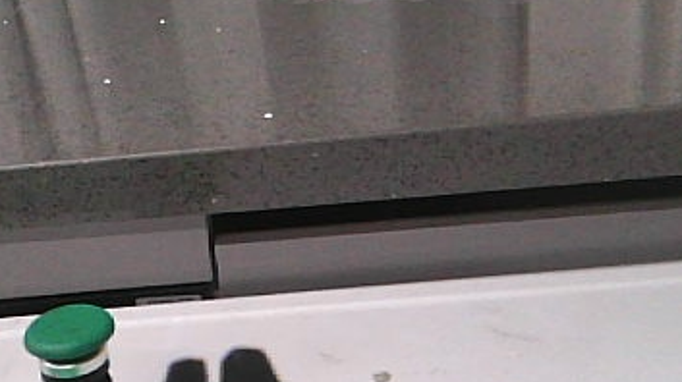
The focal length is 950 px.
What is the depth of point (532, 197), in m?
0.552
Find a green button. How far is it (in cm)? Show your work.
Position in the image: (66, 334)
Opposite edges: (26, 332), (113, 332)
Size in the image = 113 - 26 = 87 px
Actual size ≈ 3.7 cm
Depth = focal length · actual size / size in the image = 950 · 3.7 / 87 = 40.4 cm
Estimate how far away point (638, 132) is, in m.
0.511
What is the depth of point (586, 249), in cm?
55.5
